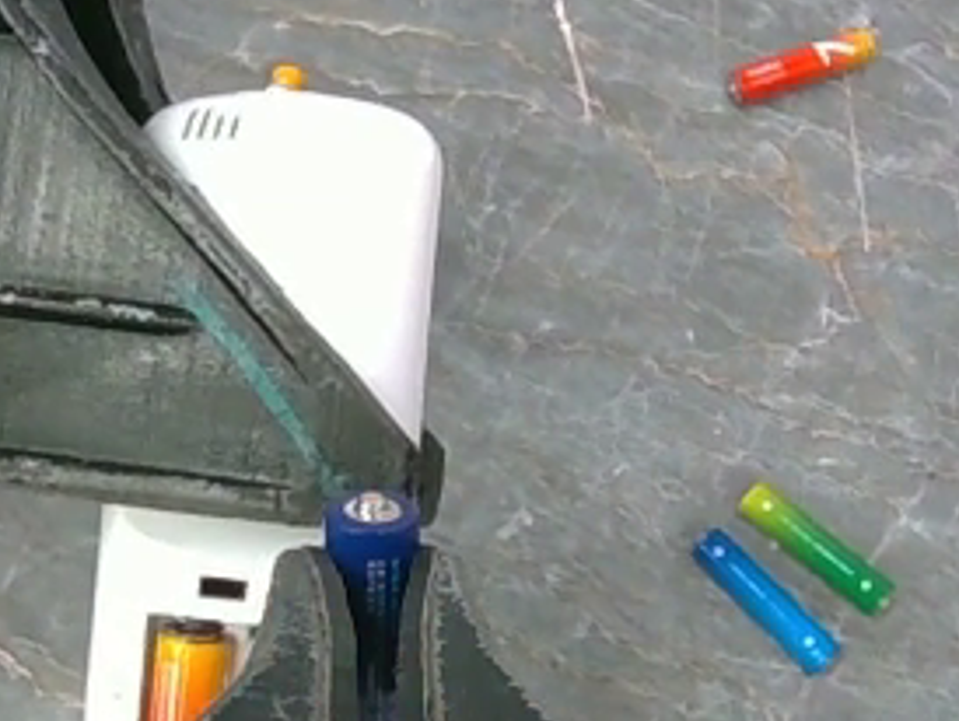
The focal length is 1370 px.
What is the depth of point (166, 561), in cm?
18.9
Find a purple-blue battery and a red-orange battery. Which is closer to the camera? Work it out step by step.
Purple-blue battery: pixel (736, 575), depth ~ 34.3 cm
Red-orange battery: pixel (852, 50), depth ~ 40.0 cm
Compare the depths: 34.3 < 40.0
Closer: purple-blue battery
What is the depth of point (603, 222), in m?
0.395
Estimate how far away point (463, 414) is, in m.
0.374
